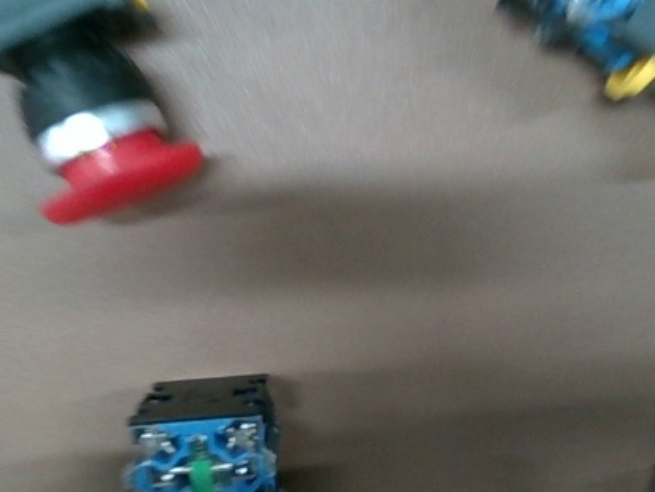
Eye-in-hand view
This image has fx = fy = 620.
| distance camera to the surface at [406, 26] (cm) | 16 |
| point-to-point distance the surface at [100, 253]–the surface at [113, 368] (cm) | 3 |
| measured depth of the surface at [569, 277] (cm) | 17 |
